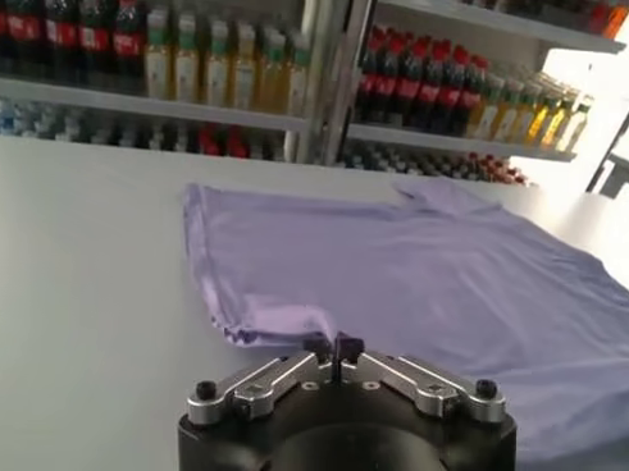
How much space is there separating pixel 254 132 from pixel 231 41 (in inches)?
13.01

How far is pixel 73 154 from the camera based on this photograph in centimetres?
56.3

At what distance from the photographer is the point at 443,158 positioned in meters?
1.607

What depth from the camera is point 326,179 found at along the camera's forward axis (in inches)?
26.34

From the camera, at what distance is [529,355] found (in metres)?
0.410

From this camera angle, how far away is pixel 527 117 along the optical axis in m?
1.367

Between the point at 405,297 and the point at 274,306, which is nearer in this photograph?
the point at 274,306

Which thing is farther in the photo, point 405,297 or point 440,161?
point 440,161

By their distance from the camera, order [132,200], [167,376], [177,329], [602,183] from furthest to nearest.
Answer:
1. [602,183]
2. [132,200]
3. [177,329]
4. [167,376]

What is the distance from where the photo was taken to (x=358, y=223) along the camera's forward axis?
22.25 inches

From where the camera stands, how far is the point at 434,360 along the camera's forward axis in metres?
0.376

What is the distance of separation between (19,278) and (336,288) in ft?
0.942

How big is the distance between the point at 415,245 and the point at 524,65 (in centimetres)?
147.3

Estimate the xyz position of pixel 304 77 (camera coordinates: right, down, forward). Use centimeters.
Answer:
(-2.8, -42.2, 113.6)

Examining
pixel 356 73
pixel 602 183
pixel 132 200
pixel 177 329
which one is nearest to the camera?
pixel 177 329

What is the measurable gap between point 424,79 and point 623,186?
0.716 m

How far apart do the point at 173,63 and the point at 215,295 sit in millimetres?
868

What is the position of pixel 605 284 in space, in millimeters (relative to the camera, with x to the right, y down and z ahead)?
(388, 66, 566)

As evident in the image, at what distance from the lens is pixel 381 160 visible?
140.1cm

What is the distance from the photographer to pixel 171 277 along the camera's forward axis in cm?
39.7

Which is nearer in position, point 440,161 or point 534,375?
point 534,375

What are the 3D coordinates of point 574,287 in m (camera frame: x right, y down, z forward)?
(0.333, 0.067, 0.543)

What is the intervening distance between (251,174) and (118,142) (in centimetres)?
73.6
